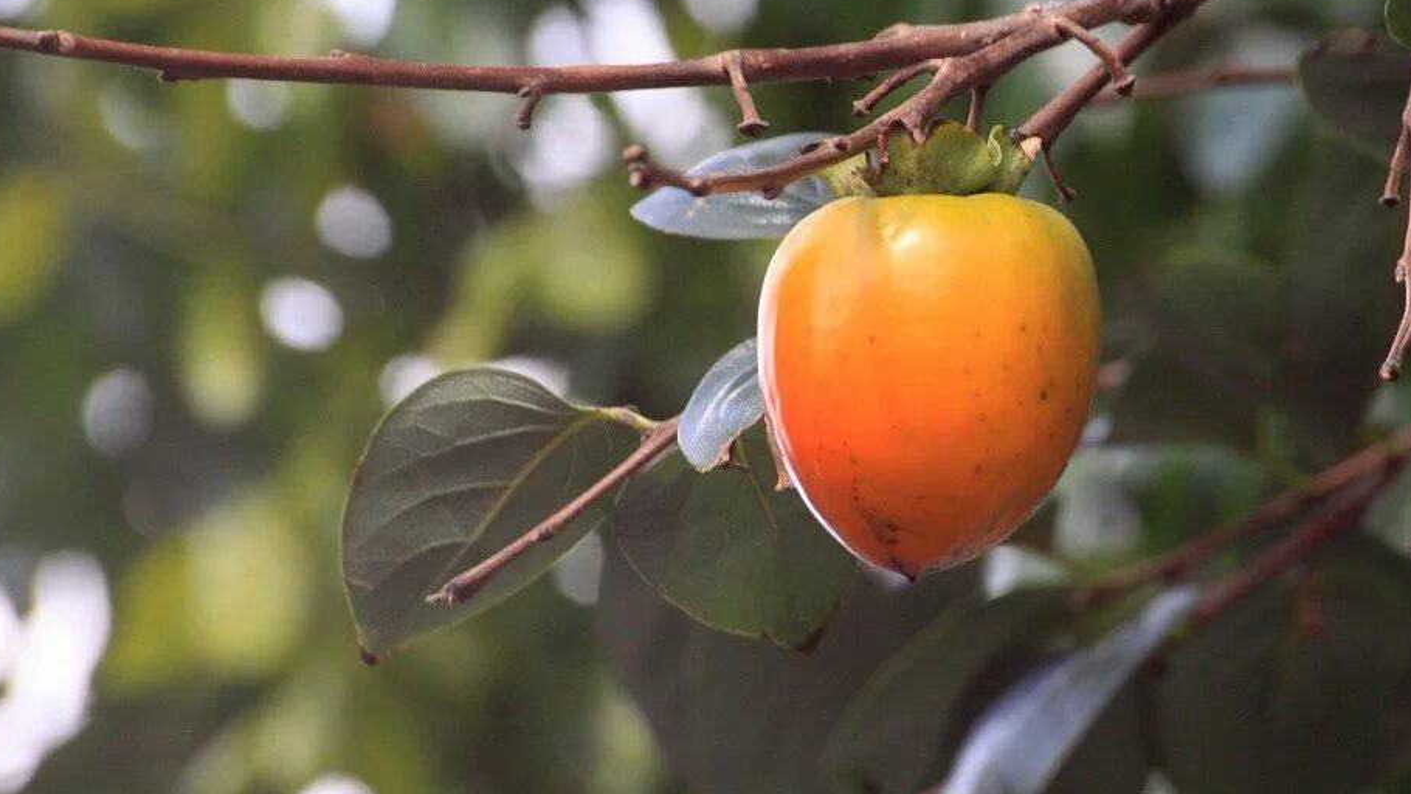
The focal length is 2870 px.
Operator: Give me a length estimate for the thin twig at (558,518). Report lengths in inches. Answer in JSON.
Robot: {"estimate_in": 2.3}
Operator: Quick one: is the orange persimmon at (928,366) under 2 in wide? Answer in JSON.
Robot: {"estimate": false}
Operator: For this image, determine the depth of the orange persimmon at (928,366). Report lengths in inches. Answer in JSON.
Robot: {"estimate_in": 20.6}
